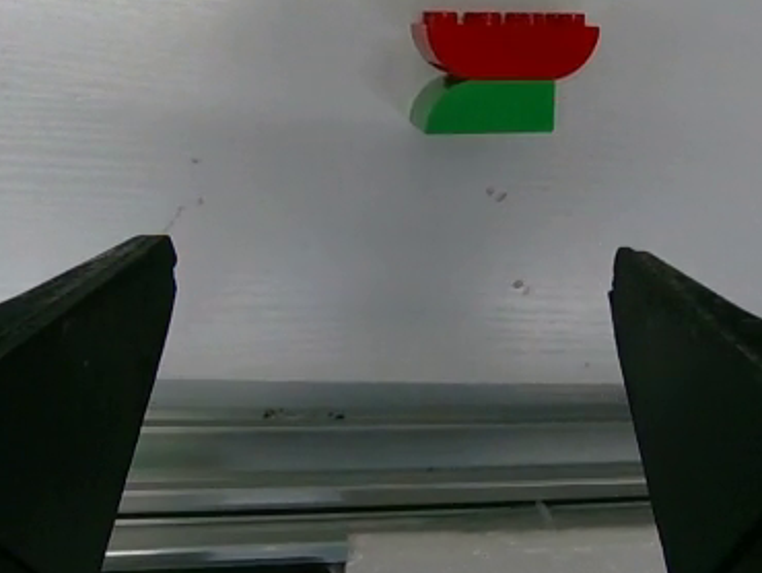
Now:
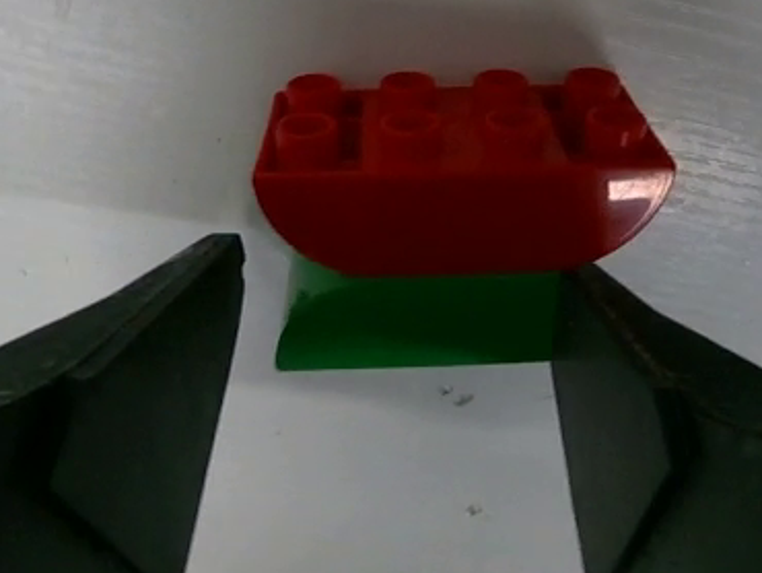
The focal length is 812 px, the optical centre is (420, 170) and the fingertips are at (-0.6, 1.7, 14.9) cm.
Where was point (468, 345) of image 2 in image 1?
[516, 120]
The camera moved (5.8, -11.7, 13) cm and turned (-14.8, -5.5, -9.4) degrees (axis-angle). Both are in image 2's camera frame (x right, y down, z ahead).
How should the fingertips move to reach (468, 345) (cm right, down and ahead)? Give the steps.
Match in image 1: (516, 120)
Lens distortion: small
Corrected for the turn = (516, 120) rotated by (14.8, 5.5, 9.4) degrees = (628, -76)
Shift in y = -76 − 345 = -421 px
Pixels from centre = -76 − 170 = -246 px
Depth = (focal length × move down − pixels from centre × move ahead) / shift = (812 × (-11.7) − (-246) × 13) / (-421) = (-9500.4 − (-3198)) / (-421) = -6302.4 / (-421) = 15.0 cm
Right of the camera = (x − centre x) × depth / focal length = (468 − 420) × 15.0 / 812 = 0.9 cm
Down from the camera = (y − centre y) × depth / focal length = (345 − 170) × 15.0 / 812 = 3.2 cm
From the fingertips = (right, down, depth) − fingertips = (0.9, 3.2, 15.0) − (-0.6, 1.7, 14.9) = (1.5, 1.5, 0.1) cm
Between the fingers? maybe
